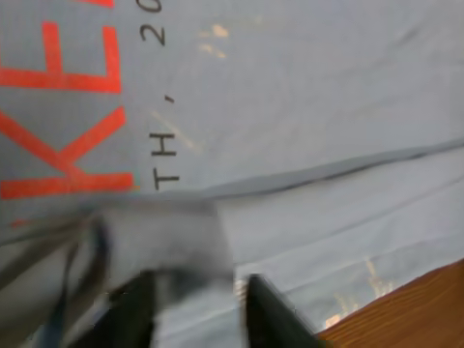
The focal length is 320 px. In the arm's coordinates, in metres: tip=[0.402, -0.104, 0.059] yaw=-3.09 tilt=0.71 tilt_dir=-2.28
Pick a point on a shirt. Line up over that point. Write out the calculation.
Shirt: pixel (168, 237)
Spot straight below the gripper: (133, 249)
Gap right in the image ~ 0.019 m
Gap up in the image ~ 0.004 m
Image right, in the arm's axes = (cos(yaw), sin(yaw)) = (cos(-3.09), sin(-3.09)) = (-0.999, -0.052)
Image up, in the arm's axes = (-sin(yaw), cos(yaw)) = (0.052, -0.999)
Move = gap right * image right + gap up * image up = 0.019 * (-0.999, -0.052) + 0.004 * (0.052, -0.999) = (-0.019, -0.005) m
Target = tip + move = (0.402, -0.104) + (-0.019, -0.005) = (0.383, -0.109) m
Length of the move = sqrt((-0.019)**2 + (-0.005)**2) = 0.01965 m
Already lined up (within 0.02 m)? 0.01965 < 0.02, so yes
